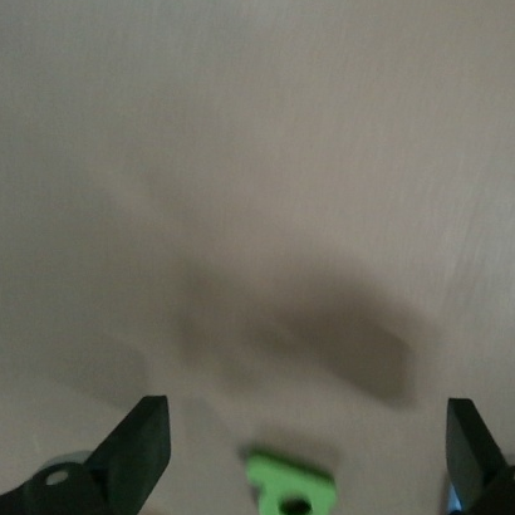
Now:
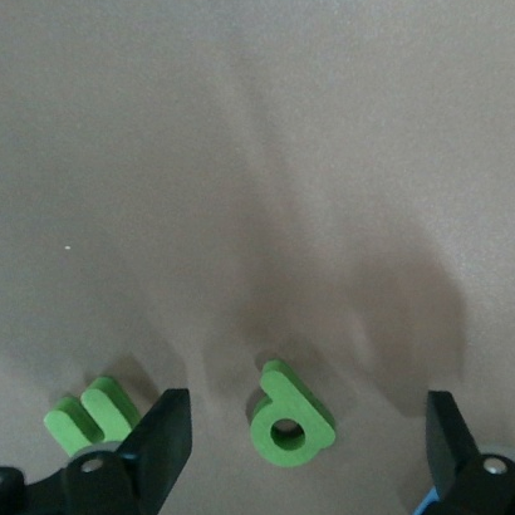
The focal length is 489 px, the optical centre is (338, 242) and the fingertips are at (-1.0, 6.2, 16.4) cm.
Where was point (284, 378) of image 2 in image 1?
[271, 461]
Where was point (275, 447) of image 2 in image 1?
out of view
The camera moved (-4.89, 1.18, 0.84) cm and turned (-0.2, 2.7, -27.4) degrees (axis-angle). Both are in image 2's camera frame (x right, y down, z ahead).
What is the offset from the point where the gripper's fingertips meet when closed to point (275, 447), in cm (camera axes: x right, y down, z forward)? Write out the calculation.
Same point in image 1: out of view, so can't triangulate
Estimated depth: about 15.7 cm
Right of the camera = (x - centre x) * depth / focal length = (275 - 338) * 15.7 / 489 = -2.0 cm
Down from the camera = (y - centre y) * depth / focal length = (447 - 242) * 15.7 / 489 = 6.6 cm
From the fingertips = (right, down, depth) - fingertips = (-2.0, 6.6, 15.7) - (-1.0, 6.2, 16.4) = (-1.0, 0.4, -0.7) cm
Between the fingers? yes
